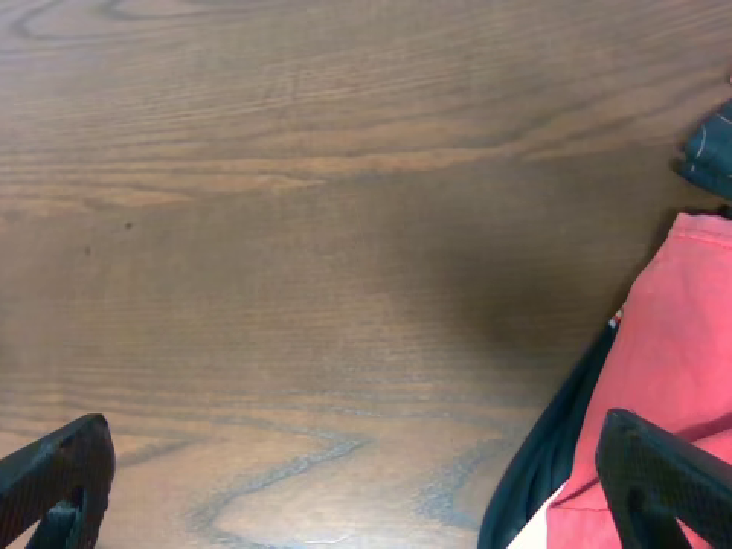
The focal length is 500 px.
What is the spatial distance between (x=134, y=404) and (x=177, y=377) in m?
0.034

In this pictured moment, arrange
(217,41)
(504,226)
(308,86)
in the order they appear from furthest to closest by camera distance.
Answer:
(217,41), (308,86), (504,226)

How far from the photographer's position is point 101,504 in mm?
91

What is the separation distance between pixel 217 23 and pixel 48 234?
241mm

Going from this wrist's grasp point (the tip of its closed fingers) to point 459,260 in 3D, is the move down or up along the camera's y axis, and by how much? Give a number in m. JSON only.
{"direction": "up", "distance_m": 0.044}

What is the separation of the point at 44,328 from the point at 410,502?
0.965ft

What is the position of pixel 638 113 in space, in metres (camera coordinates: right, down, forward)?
(0.181, -0.107, 0.332)

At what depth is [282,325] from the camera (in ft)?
1.068

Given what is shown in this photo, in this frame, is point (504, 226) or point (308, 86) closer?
point (504, 226)

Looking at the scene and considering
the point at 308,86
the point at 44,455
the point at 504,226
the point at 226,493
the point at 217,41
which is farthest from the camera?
the point at 217,41

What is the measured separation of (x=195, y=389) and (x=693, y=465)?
0.298 meters

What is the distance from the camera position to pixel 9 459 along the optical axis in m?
0.072

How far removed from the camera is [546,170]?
33.0 centimetres

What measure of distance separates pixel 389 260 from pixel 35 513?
10.55 inches

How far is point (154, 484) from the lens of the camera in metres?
0.302

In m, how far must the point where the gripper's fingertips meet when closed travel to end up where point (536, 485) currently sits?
0.189

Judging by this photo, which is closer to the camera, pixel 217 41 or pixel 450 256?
pixel 450 256

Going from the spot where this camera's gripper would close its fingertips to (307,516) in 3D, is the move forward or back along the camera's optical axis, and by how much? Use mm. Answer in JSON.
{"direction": "forward", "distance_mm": 184}

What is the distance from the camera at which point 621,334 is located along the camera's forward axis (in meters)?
0.263

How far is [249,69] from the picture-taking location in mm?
421

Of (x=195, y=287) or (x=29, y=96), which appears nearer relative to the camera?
(x=195, y=287)

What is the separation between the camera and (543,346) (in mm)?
288

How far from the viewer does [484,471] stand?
0.884 feet

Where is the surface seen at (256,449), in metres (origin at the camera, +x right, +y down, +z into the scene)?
(-0.066, 0.106, 0.298)

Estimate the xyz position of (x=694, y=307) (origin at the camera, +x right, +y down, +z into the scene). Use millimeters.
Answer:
(165, 16, 252)

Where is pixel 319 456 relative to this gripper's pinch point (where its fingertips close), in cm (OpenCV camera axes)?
(-2.4, 7.2, 19.4)

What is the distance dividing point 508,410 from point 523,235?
10.9 centimetres
